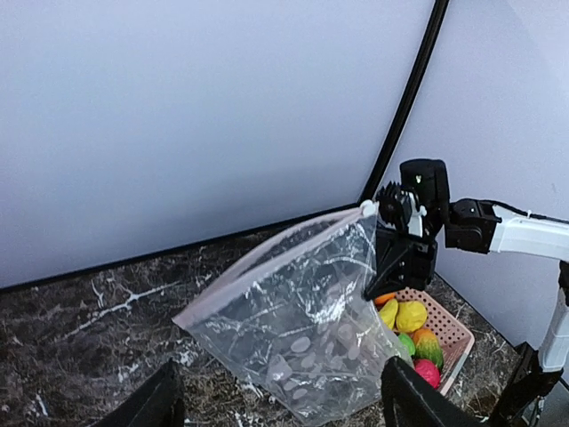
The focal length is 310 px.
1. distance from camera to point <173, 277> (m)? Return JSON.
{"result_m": 0.595}
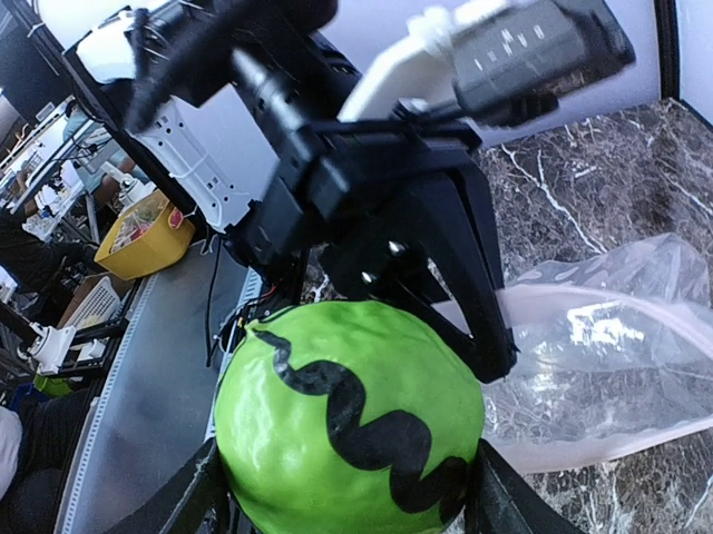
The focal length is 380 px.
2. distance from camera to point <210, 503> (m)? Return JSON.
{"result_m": 0.075}
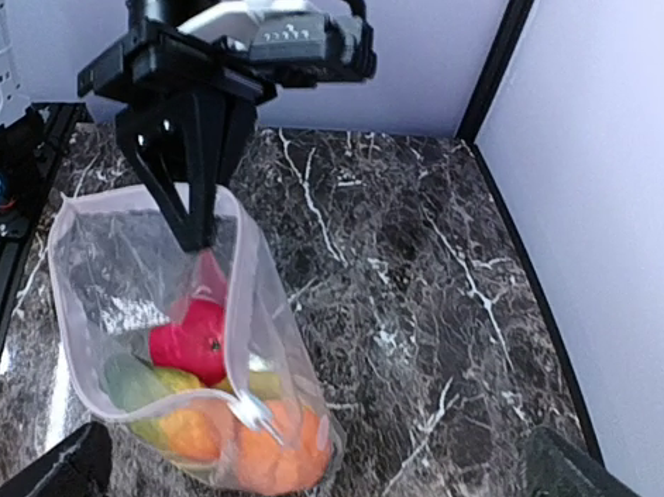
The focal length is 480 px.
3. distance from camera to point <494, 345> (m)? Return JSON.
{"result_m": 0.598}
